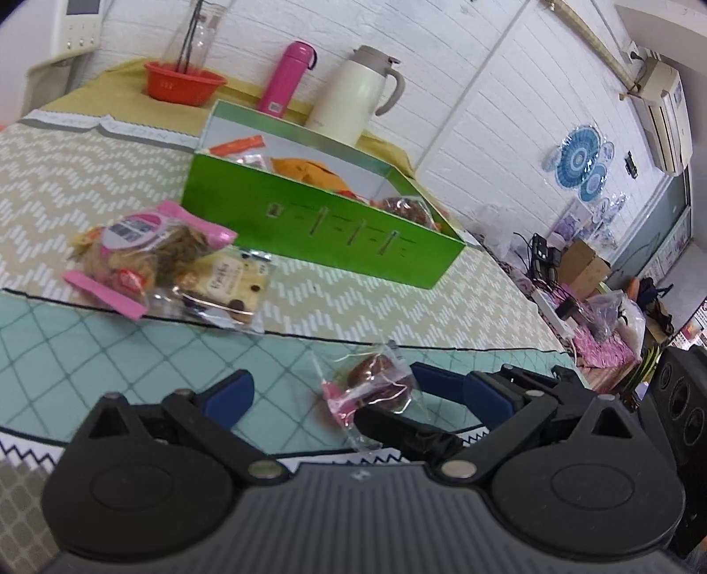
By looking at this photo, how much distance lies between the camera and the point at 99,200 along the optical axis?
198mm

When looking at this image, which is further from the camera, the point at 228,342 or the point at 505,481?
the point at 228,342

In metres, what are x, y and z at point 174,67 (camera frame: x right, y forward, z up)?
(-0.362, 0.436, 0.432)

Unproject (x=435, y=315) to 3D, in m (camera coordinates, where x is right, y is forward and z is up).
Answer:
(0.074, 0.339, -0.023)

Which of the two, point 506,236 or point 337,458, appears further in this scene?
point 506,236

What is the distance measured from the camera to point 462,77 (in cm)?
76.3

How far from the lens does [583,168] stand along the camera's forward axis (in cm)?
115.6

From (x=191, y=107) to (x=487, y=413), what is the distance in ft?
2.091

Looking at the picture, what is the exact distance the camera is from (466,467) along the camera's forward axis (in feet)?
0.197

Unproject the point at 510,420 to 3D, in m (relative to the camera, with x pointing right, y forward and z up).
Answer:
(0.039, 0.078, -0.034)

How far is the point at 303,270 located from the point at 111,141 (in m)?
0.291

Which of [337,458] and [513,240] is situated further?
[513,240]

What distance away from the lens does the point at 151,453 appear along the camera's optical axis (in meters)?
0.055

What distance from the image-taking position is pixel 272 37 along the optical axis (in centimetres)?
55.5

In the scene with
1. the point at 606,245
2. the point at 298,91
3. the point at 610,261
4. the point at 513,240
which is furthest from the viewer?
the point at 610,261

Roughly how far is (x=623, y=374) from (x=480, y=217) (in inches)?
55.73

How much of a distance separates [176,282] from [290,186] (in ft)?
0.360

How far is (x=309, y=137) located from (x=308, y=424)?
0.368 m

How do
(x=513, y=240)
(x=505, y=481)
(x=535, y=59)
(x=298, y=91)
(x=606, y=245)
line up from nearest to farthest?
(x=505, y=481) → (x=298, y=91) → (x=535, y=59) → (x=513, y=240) → (x=606, y=245)

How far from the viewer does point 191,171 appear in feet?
0.646

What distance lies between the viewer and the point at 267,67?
0.606 m

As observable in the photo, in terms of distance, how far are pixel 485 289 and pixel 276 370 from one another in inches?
15.19

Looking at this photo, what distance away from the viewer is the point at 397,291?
33.6 cm
